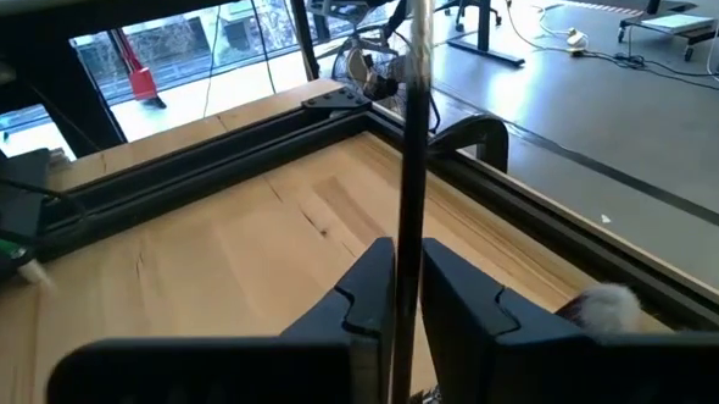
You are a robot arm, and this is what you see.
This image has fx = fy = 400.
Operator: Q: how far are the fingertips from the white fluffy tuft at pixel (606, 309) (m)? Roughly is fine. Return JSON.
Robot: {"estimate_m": 0.05}
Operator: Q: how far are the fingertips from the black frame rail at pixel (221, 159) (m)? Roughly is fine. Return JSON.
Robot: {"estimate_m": 0.33}
